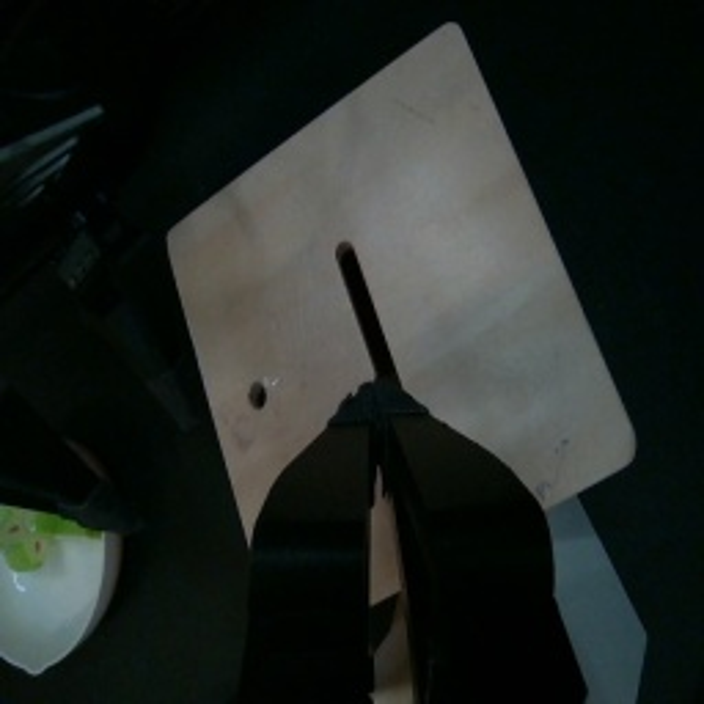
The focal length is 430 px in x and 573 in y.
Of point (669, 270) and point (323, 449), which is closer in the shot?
point (323, 449)

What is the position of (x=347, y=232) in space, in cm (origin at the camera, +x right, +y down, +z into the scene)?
(-0.3, -3.8, 18.5)

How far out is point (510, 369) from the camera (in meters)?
0.164

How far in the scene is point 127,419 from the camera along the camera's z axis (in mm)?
325

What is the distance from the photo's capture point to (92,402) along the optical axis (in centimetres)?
33.3

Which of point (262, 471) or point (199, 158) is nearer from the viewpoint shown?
point (262, 471)

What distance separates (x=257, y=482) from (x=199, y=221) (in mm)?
94

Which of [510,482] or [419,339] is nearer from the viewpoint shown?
[510,482]

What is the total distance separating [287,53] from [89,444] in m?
0.268

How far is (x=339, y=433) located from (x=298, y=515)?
0.099 feet

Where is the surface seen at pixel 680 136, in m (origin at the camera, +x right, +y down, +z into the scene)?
(0.198, -0.097, 0.259)

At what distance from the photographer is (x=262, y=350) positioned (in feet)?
0.613

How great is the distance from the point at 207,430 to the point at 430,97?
223 mm

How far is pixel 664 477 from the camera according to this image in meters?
0.245

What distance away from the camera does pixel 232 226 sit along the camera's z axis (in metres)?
0.197

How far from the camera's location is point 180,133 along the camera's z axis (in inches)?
13.02

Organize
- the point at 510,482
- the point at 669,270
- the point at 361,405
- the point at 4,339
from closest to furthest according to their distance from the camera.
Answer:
the point at 510,482 < the point at 361,405 < the point at 669,270 < the point at 4,339

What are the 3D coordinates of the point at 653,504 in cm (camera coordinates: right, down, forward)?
(17.0, 6.6, 24.4)

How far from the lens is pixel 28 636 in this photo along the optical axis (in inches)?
12.20

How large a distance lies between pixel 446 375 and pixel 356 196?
0.069 m

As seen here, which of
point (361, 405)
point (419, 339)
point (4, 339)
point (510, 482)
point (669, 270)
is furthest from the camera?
point (4, 339)

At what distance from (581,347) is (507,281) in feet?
0.107

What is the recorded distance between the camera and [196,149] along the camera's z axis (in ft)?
1.069
